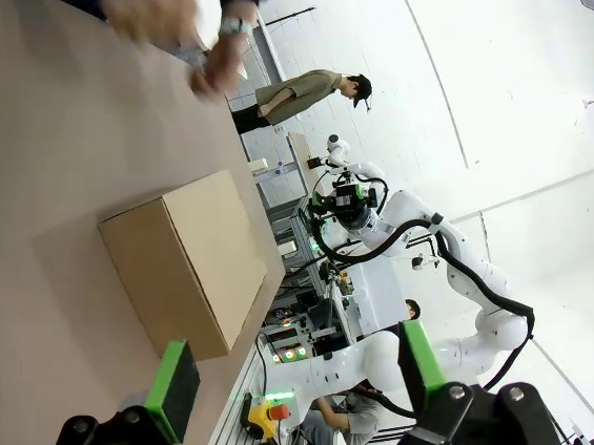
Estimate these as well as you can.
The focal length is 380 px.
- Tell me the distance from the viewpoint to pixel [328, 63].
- Roughly 400 cm from the viewpoint.
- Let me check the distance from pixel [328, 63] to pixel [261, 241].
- Close to 358 cm.
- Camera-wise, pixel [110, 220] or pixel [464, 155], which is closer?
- The nearer one is pixel [110, 220].
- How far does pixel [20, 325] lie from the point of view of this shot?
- Close to 22 cm.
